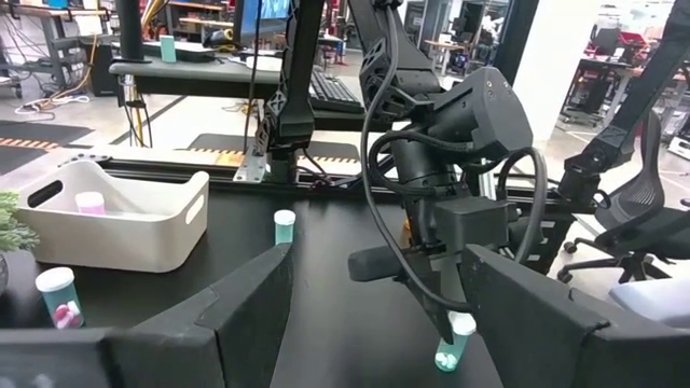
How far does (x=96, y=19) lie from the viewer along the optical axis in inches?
139.44

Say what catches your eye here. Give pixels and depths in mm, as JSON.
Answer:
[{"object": "upright teal bottle", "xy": [459, 340], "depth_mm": 326}]

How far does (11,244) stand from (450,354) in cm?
43.2

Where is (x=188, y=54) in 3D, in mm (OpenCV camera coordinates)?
(-420, -374, 909)

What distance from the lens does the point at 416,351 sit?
0.363 meters

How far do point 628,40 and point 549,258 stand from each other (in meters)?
4.866

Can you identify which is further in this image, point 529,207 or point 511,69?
point 529,207

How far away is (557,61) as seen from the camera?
3549mm

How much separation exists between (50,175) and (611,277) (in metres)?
2.392

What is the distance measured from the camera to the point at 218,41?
105.7cm

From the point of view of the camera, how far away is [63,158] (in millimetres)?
2319

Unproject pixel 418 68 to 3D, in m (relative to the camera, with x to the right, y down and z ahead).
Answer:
(0.072, -0.132, 0.356)

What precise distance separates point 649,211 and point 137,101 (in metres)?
1.934

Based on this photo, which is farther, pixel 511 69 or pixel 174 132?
pixel 174 132

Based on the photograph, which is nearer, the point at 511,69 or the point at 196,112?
the point at 511,69

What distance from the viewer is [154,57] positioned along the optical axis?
891mm

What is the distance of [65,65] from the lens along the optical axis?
3.403 metres

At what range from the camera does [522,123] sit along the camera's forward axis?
0.940ft
